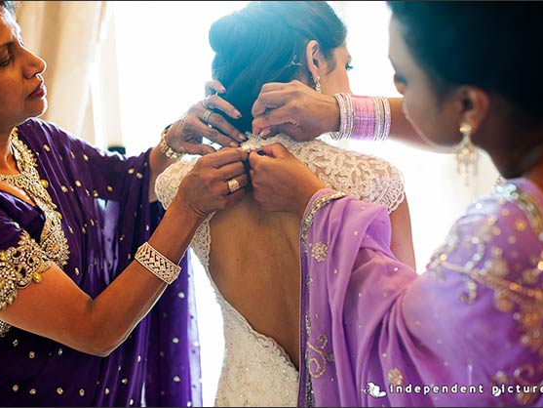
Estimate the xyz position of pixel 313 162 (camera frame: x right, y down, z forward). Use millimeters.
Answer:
(76, -76, 1157)

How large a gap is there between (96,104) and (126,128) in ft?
0.48

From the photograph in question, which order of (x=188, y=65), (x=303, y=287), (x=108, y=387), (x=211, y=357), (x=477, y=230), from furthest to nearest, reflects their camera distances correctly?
1. (x=188, y=65)
2. (x=211, y=357)
3. (x=108, y=387)
4. (x=303, y=287)
5. (x=477, y=230)

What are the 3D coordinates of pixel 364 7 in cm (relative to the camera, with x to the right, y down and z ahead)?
(35, -74, 239)

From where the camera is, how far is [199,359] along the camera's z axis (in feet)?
5.29

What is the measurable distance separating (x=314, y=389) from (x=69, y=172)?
32.1 inches

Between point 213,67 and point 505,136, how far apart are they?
664 mm

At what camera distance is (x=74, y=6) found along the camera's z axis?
2152 millimetres

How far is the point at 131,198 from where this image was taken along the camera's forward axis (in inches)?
61.0

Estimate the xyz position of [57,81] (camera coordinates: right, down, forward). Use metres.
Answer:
(-0.73, -0.41, 2.13)

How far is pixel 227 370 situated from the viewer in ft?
4.35

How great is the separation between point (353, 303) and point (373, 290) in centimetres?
6

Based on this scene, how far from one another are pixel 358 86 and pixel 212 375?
1017mm

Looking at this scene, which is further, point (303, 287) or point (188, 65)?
point (188, 65)

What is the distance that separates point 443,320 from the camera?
2.78ft

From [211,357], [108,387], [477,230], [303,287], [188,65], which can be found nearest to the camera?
[477,230]

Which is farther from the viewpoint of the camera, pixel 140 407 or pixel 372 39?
pixel 372 39

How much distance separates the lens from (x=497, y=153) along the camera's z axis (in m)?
0.82

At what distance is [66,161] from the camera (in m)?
1.53

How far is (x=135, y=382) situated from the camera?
1.52 meters

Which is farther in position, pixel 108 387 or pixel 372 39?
pixel 372 39

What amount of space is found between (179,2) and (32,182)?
1265 millimetres

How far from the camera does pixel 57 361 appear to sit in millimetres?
1370
